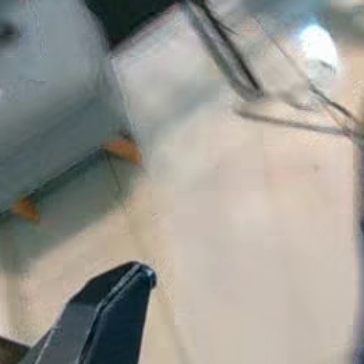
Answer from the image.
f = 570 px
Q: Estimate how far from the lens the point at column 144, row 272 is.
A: 12 cm.
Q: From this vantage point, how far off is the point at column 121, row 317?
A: 9 cm.
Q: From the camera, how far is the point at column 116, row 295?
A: 9 cm.
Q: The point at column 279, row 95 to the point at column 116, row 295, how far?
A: 120 cm.
